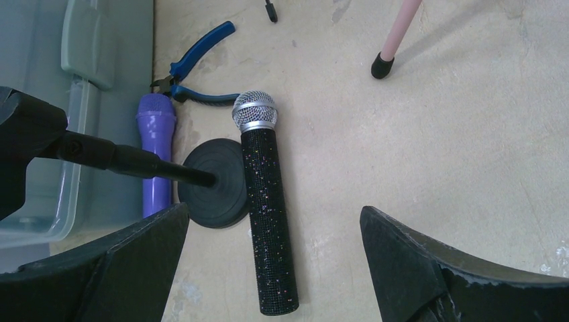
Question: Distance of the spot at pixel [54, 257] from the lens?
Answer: The depth is 8.0 centimetres.

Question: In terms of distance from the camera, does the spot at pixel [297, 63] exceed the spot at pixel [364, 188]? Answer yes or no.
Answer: yes

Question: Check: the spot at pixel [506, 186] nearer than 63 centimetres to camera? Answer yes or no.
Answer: yes

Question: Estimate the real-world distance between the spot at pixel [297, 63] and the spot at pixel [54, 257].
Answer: It's about 32.1 centimetres.

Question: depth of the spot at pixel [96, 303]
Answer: 7.6 centimetres, roughly.

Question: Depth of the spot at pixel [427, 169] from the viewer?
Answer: It's 27.9 centimetres away.

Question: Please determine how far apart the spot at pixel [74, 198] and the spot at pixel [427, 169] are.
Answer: ~34.7 centimetres

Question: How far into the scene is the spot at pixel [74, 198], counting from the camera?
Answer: The depth is 28.3 centimetres.

